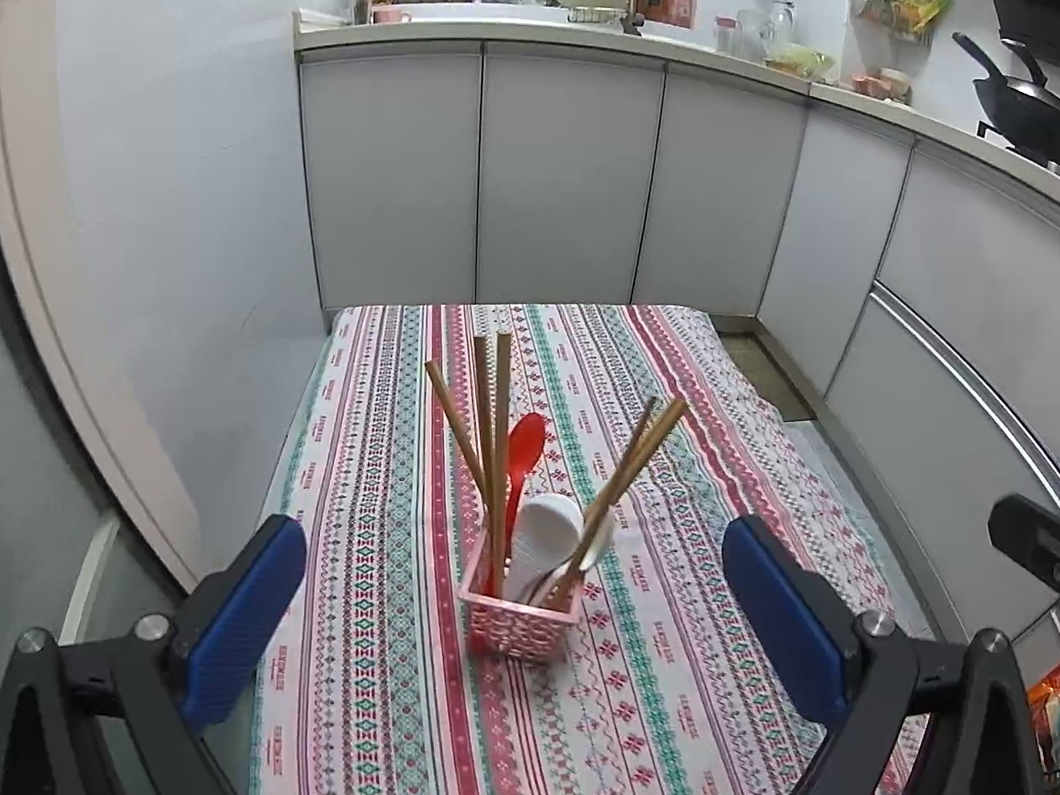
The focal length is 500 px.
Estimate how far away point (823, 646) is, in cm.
6.4
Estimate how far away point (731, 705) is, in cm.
28.9
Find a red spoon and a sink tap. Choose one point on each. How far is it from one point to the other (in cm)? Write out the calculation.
Red spoon: pixel (527, 441), depth ≈ 30.3 cm
Sink tap: pixel (630, 18), depth ≈ 102.4 cm
Difference in the image plane ≈ 104.3 cm
Depth difference = 102.4 − 30.3 = 72.1 cm
Distance = √(difference in the image plane² + depth difference²) = √(104.3² + 72.1²) = 126.8 cm
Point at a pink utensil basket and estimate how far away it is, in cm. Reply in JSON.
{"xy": [504, 626], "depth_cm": 29.0}
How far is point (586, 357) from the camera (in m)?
0.64
